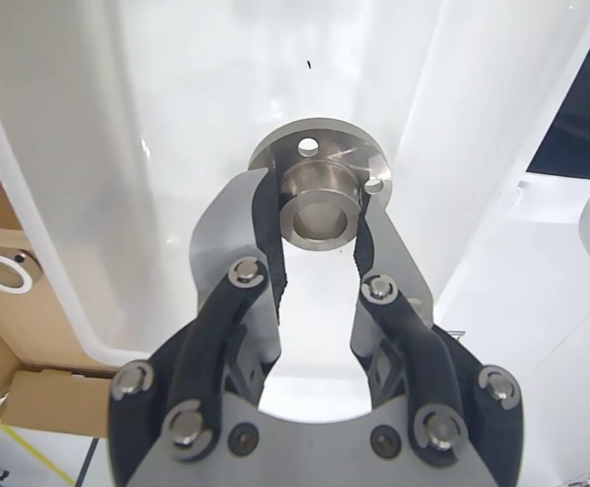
Input: In this picture, how far from the camera is the surface at (2, 224), in cm?
Output: Measured from the camera, the surface at (2, 224) is 18.9 centimetres away.
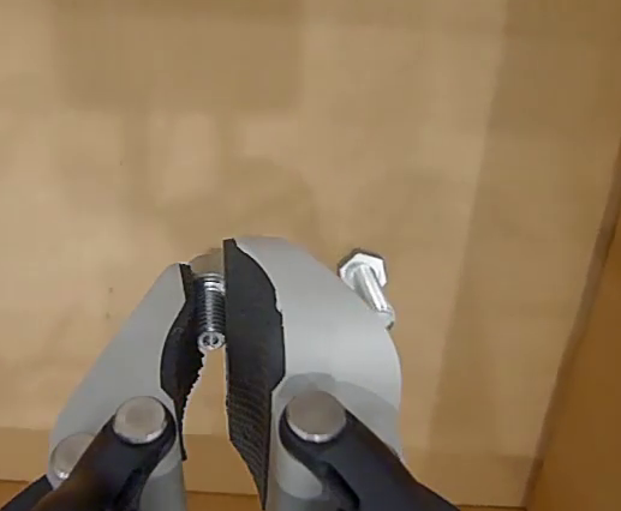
Input: In this picture, how far from the camera is the small silver bolt at (209, 316), in cm?
Output: Measured from the camera, the small silver bolt at (209, 316) is 12.5 centimetres away.
